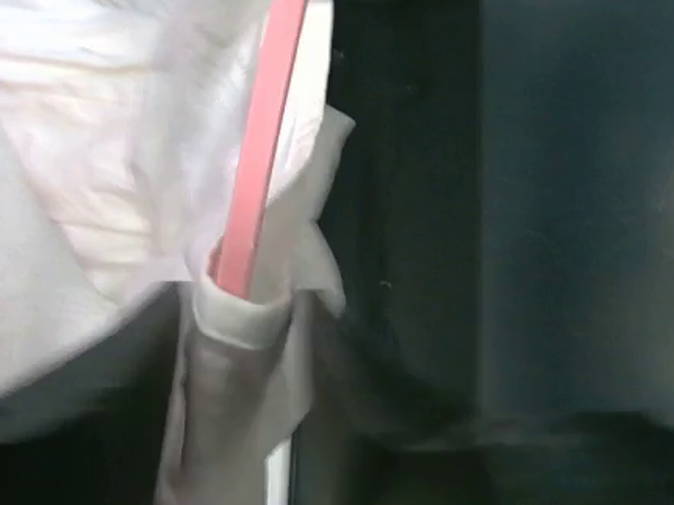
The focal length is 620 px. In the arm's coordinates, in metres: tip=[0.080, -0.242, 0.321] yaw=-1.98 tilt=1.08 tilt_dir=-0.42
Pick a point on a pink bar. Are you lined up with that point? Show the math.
Pink bar: pixel (243, 216)
Where the gripper would land, going straight down: (242, 301)
Gap right in the image ≈ 0.001 m
Gap up in the image ≈ 0.016 m
Image right, in the arm's axes = (cos(yaw), sin(yaw)) = (cos(-1.98), sin(-1.98)) = (-0.398, -0.917)
Image up, in the arm's axes = (-sin(yaw), cos(yaw)) = (0.917, -0.398)
Move = gap right × image right + gap up × image up = 0.001 × (-0.398, -0.917) + 0.016 × (0.917, -0.398) = (0.014, -0.007) m
Goal = tip + move = (0.080, -0.242) + (0.014, -0.007) = (0.094, -0.249) m
Length of the move = √(0.014² + (-0.007)²) = 0.016 m
Lined up (within 0.02 m)? 0.016 < 0.02, so yes
